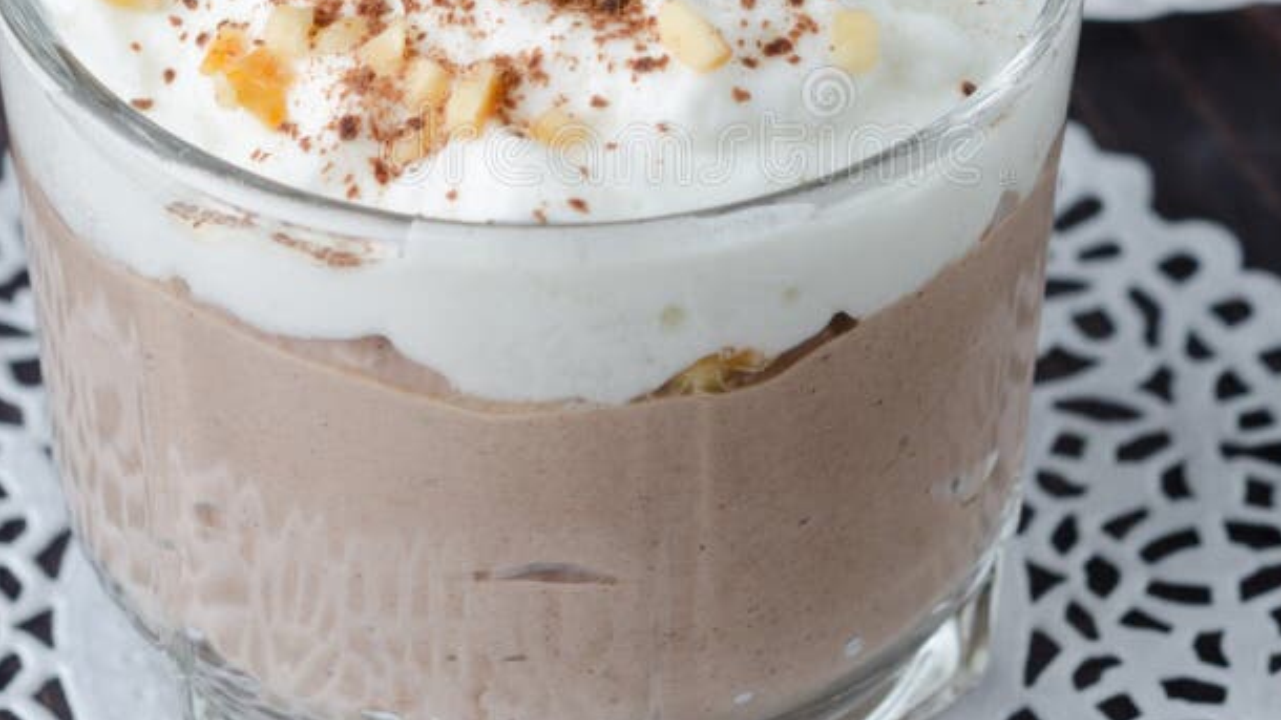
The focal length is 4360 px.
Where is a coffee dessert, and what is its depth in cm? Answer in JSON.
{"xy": [544, 223], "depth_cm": 31.5}
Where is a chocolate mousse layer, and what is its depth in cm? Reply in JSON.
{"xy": [536, 509], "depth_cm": 33.2}
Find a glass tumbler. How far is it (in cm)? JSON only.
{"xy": [561, 500], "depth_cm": 33.1}
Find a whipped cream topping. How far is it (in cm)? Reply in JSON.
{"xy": [544, 45], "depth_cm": 32.7}
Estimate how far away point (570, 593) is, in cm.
33.9
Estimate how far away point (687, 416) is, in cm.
32.8
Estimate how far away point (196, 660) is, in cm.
35.9
